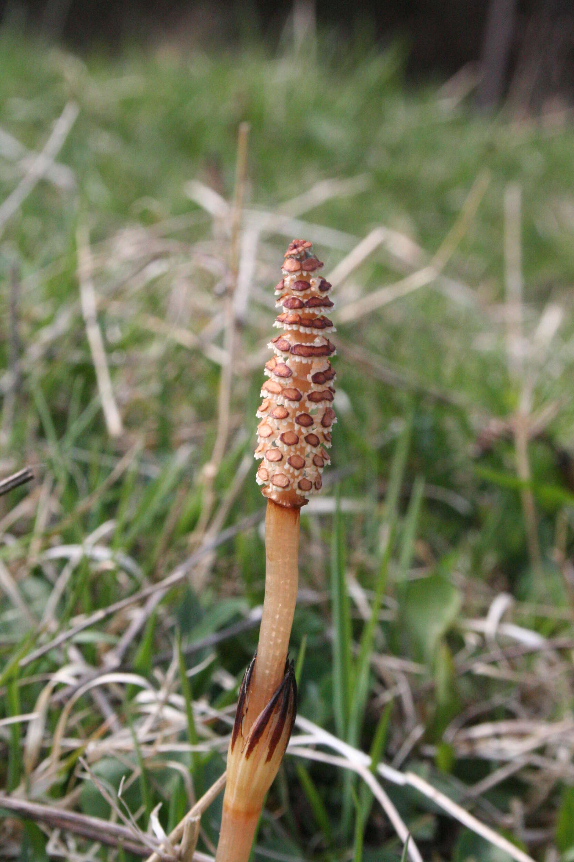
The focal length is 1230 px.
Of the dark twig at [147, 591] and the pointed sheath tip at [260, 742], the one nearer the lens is the pointed sheath tip.
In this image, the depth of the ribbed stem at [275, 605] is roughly 13.4 centimeters.
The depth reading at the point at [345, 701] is 17.6 centimeters.
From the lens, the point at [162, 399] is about 26.1 centimeters away.
